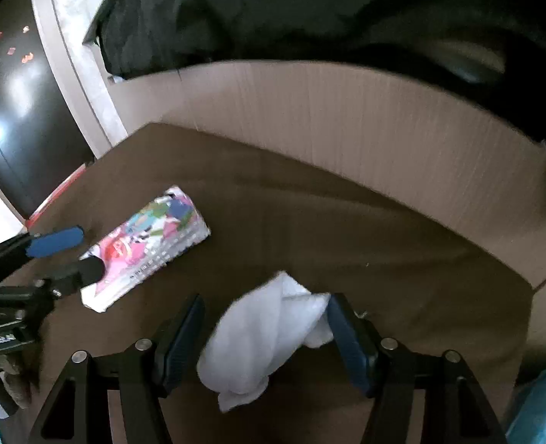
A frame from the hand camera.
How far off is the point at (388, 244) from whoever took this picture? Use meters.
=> The camera is 0.142 m from the point at (388, 244).
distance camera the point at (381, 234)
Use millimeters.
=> The depth is 147 mm.
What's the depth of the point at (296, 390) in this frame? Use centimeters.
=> Around 9.5 cm.
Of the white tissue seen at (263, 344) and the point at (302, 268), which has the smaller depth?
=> That would be the white tissue seen at (263, 344).
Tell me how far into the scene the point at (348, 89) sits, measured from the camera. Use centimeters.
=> It's roughly 13.6 cm from the lens.
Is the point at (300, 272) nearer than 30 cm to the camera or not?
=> yes
